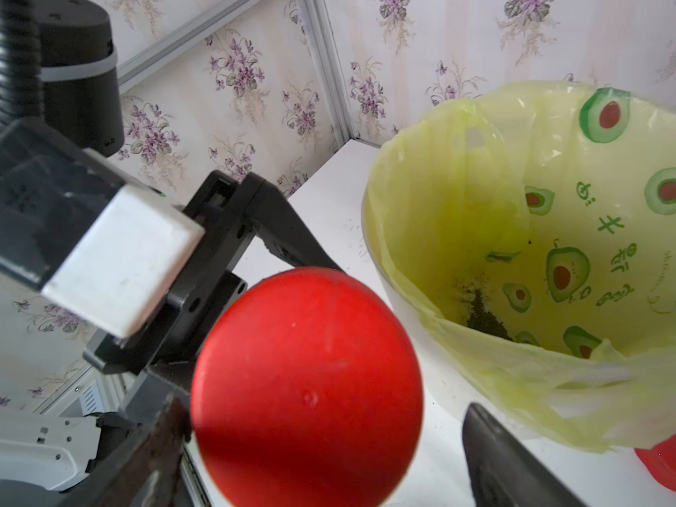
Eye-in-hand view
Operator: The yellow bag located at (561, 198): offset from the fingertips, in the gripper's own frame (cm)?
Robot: Right by 25.7 cm / down by 2.5 cm / forward by 26.1 cm
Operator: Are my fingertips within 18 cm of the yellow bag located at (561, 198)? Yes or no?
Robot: No
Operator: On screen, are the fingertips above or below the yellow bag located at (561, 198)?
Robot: Below
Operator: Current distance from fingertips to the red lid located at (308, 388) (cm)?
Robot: 1.7 cm
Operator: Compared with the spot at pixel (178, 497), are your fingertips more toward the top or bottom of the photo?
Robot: Top
